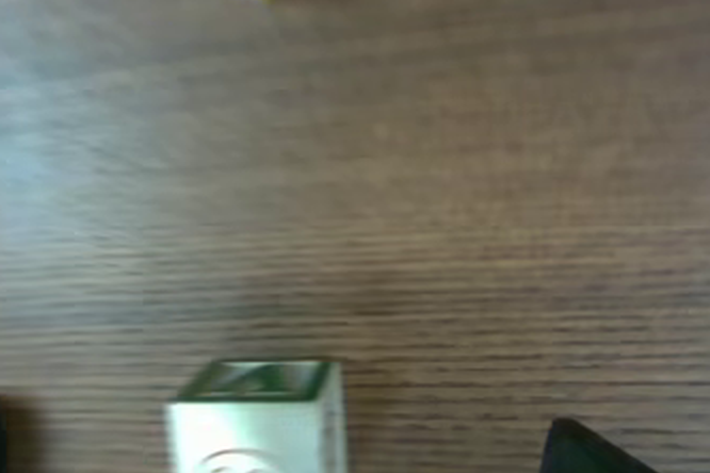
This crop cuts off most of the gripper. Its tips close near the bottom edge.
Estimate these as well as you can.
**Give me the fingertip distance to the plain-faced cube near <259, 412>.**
3.3 cm.

